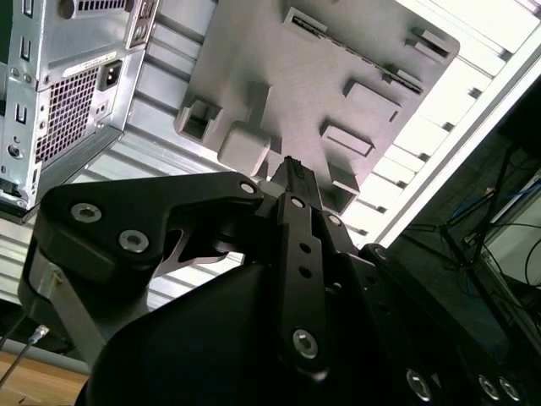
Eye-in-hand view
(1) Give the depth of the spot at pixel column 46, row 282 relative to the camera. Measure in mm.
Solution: 77 mm
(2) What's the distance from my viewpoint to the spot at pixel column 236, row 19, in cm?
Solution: 30.4 cm
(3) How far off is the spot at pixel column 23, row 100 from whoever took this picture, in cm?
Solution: 18.3 cm
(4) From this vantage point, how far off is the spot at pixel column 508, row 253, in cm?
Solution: 131.5 cm
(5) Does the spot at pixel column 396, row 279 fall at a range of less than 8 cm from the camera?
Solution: No
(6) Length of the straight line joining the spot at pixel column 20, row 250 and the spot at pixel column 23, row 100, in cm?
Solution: 38.7 cm
